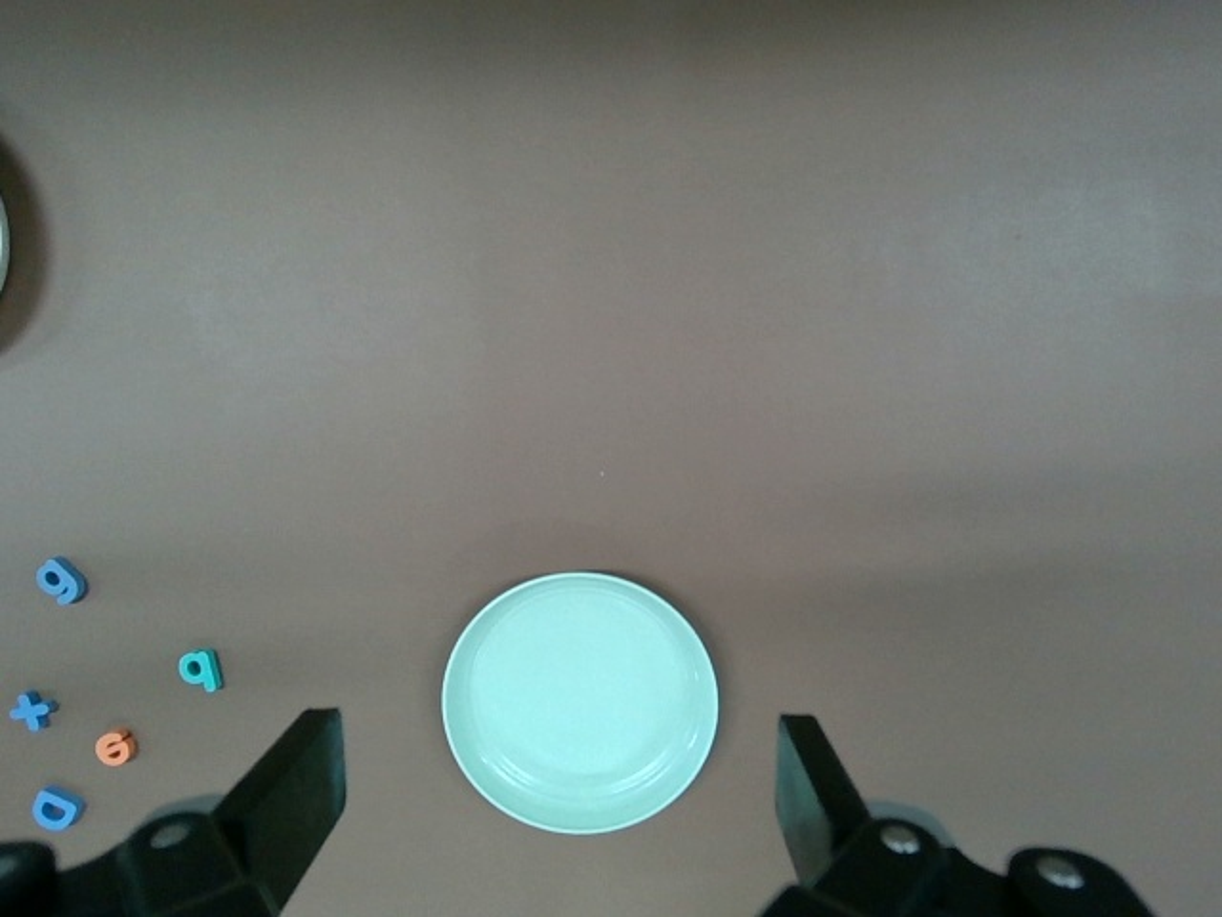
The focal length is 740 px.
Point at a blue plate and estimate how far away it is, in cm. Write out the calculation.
Position in the image: (579, 692)
Edge pixels: (443, 703), (716, 703)
Apparent span = 716 - 443 = 273 px
Physical span ≈ 19.8 cm
Depth = focal length * physical span / apparent span = 740 * 19.8 / 273 = 53.7 cm
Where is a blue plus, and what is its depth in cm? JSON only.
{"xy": [31, 707], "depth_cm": 55.6}
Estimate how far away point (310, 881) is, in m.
0.580
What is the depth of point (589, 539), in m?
0.539
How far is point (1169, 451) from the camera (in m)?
0.522
